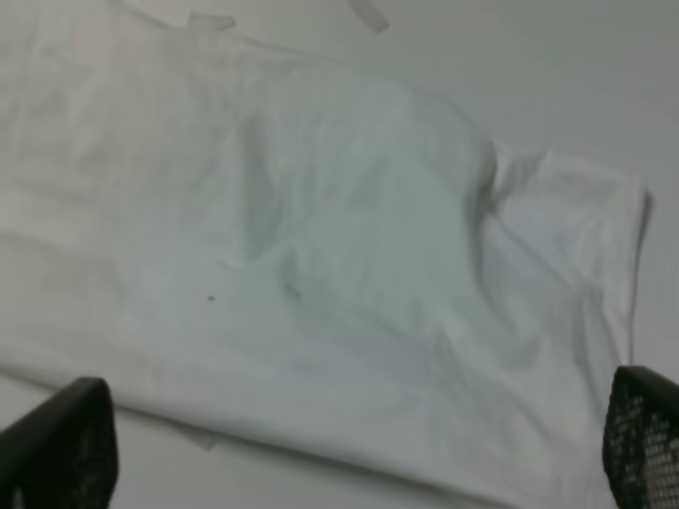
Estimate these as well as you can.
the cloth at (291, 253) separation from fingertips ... 26.7cm
